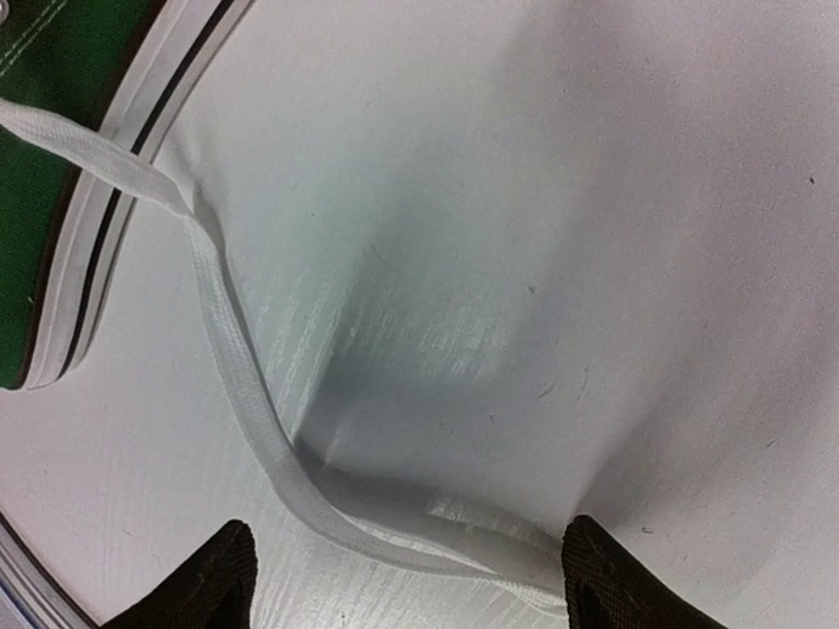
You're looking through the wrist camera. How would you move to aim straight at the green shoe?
Roughly 7.6 cm to the left and 10.5 cm up.
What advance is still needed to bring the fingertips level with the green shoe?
It's 4.2 cm.
